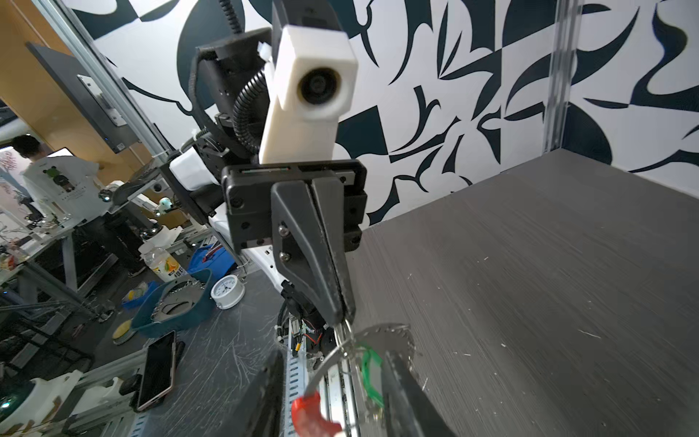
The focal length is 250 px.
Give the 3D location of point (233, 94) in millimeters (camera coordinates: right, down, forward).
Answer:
(-76, -90, 186)

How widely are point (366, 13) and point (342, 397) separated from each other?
731mm

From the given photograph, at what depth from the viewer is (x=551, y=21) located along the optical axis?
59.1cm

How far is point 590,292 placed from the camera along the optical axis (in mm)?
404

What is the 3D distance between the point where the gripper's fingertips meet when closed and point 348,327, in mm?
29

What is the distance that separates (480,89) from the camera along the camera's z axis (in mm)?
653

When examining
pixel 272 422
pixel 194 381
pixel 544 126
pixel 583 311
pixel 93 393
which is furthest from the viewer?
pixel 544 126

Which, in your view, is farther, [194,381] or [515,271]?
[194,381]

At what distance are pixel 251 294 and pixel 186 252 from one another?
1.978 ft

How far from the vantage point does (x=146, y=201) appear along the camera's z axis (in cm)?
107.8

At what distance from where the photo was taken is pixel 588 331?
369 mm

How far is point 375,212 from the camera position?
2.664 ft

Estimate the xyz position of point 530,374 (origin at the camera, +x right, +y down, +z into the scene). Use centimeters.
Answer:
(28.9, 20.9, 35.6)

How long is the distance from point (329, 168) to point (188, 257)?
113.4 centimetres

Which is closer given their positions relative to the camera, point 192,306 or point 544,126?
point 192,306

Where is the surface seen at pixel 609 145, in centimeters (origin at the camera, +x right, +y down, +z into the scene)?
(67.8, -17.4, 60.0)

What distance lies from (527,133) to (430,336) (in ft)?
2.17

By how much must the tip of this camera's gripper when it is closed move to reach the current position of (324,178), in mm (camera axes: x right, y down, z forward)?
(-5, -76, 62)

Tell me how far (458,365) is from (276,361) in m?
0.42

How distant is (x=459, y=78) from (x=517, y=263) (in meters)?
0.45

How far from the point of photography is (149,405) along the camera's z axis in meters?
0.54

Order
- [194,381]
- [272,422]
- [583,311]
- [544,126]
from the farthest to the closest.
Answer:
[544,126], [194,381], [583,311], [272,422]

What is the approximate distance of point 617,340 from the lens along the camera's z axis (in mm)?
350

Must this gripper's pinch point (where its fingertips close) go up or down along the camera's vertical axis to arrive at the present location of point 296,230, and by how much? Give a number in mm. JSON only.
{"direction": "up", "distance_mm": 45}

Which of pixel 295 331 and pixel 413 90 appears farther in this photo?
pixel 413 90

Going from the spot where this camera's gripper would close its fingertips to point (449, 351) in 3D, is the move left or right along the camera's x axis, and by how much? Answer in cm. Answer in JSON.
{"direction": "right", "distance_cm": 19.9}

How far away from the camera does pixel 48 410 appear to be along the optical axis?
59.4 centimetres
